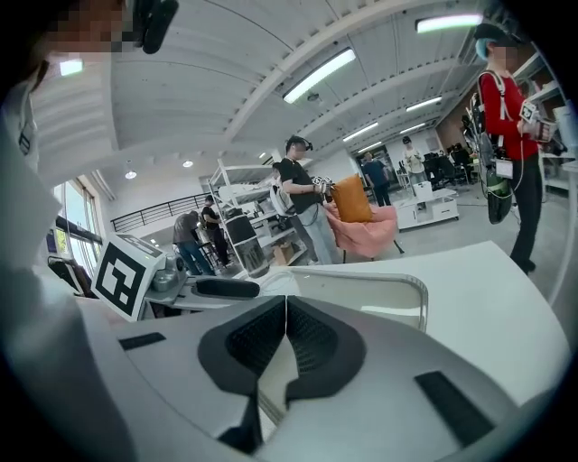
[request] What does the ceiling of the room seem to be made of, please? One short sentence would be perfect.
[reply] It seems to be made of white corrugated metal.
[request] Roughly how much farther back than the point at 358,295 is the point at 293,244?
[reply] 2.25 m.
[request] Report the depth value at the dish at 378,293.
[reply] 0.19 m.
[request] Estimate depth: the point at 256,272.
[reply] 0.47 m.
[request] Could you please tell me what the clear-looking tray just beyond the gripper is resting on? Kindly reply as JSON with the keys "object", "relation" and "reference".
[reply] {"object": "tray", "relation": "on", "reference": "white table"}
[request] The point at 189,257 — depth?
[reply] 2.27 m.
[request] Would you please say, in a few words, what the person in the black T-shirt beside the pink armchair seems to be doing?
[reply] Handling an orange-brown cushion
